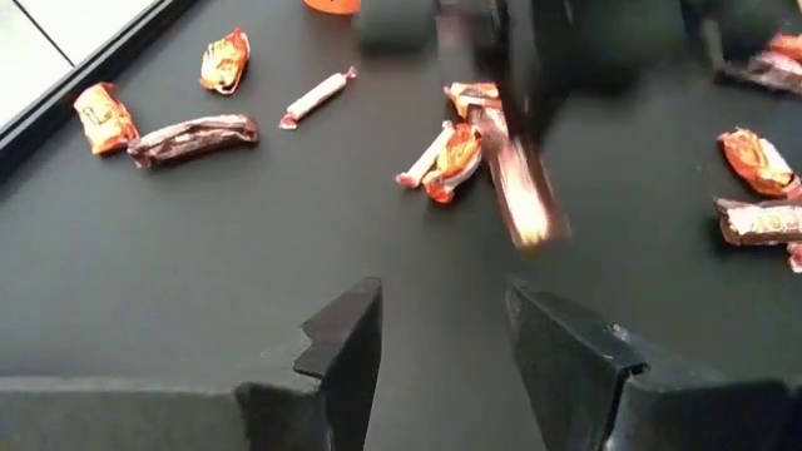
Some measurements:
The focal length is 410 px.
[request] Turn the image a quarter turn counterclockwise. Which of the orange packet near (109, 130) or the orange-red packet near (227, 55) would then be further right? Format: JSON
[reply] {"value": "the orange packet"}
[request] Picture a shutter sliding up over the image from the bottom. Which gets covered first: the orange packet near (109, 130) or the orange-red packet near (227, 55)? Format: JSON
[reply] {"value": "the orange packet"}
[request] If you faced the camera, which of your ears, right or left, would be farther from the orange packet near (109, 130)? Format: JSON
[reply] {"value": "left"}
